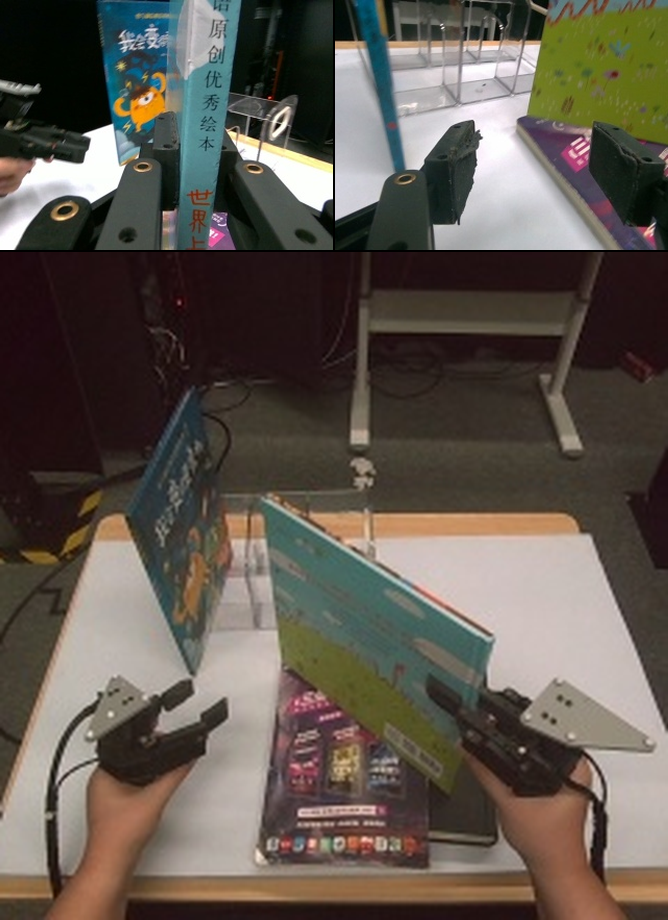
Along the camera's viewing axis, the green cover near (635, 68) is 0.20 m out.
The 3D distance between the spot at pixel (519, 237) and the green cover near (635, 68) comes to 0.17 m.
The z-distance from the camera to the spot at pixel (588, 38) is 0.20 m.
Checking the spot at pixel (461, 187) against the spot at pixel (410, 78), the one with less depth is the spot at pixel (461, 187).
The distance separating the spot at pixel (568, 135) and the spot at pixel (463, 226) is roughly 0.13 m.
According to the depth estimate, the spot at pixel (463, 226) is 0.16 m from the camera.
